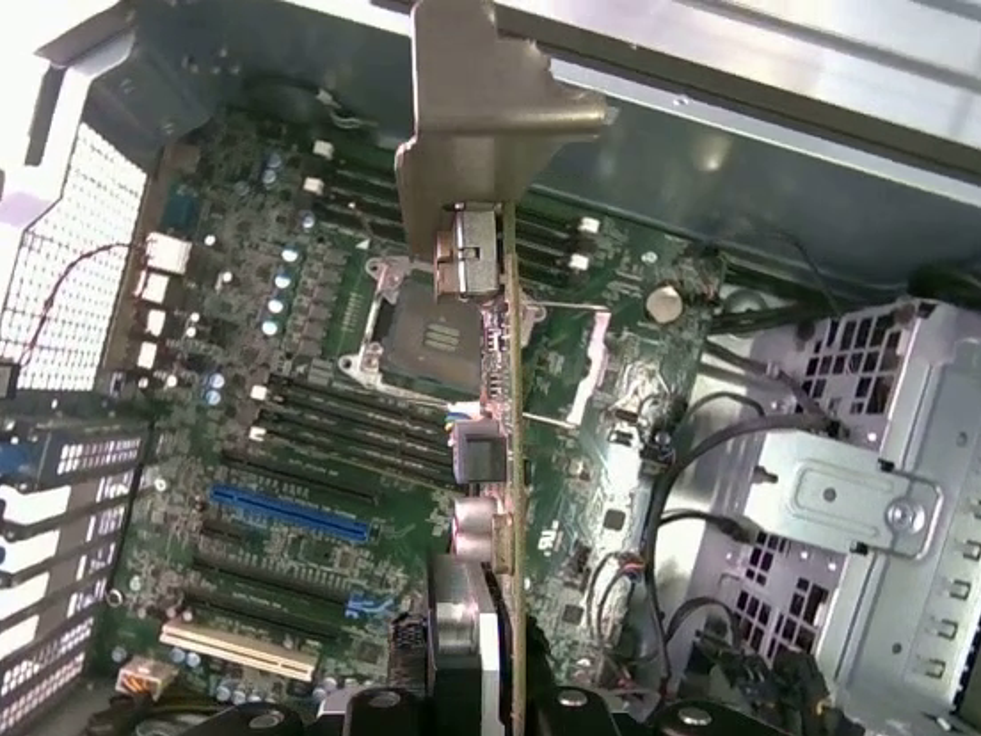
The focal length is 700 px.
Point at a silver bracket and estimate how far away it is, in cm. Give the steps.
Pixel: (821, 493)
Edge pixels: (756, 473), (935, 525)
Apparent size = √((935 - 756)² + (525 - 473)²) = 186 px
Real size ≈ 8.6 cm
Depth = focal length · real size / apparent size = 700 · 8.6 / 186 = 32.4 cm
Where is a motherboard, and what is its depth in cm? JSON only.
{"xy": [308, 383], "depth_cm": 38.7}
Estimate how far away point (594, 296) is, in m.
0.389
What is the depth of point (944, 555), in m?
0.316
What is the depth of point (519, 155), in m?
0.105
